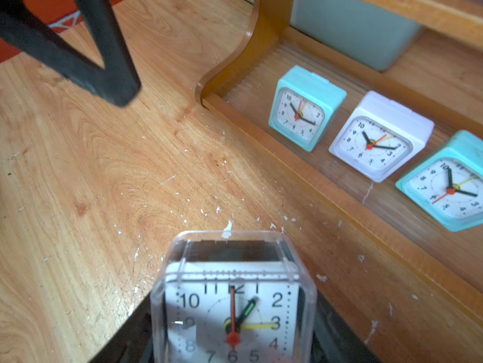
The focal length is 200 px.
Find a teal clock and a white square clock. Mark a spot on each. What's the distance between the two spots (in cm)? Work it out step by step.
Teal clock: pixel (308, 100), depth ≈ 19.1 cm
White square clock: pixel (385, 132), depth ≈ 17.8 cm
Difference in the image plane ≈ 7.0 cm
Depth difference = 19.1 - 17.8 = 1.3 cm
Total distance = √(difference in the image plane² + depth difference²) = √(7.0² + 1.3²) = 7.1 cm
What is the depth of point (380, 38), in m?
0.256
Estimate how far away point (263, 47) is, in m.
0.307
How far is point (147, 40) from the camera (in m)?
0.370
